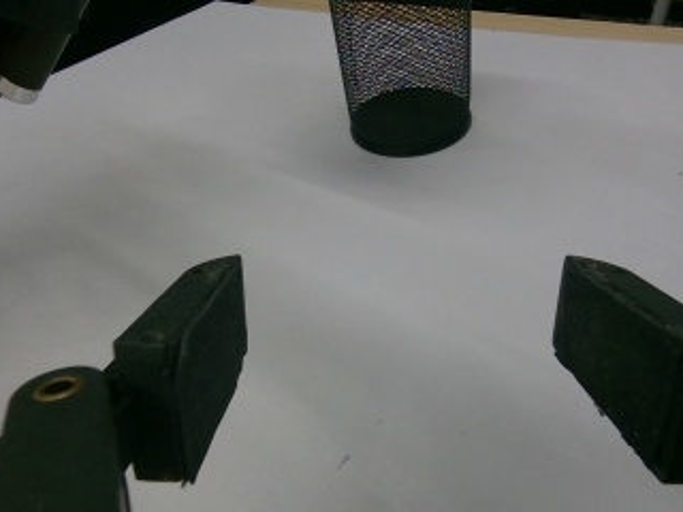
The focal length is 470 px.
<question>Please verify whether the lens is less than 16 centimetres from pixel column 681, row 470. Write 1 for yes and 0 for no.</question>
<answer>1</answer>
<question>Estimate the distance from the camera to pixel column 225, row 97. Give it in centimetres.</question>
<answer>Estimated at 40.5 centimetres.</answer>
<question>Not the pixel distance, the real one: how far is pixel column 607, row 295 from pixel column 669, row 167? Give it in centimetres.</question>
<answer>approx 21.8 centimetres</answer>
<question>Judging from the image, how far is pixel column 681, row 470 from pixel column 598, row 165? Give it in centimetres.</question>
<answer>I get 22.7 centimetres.</answer>
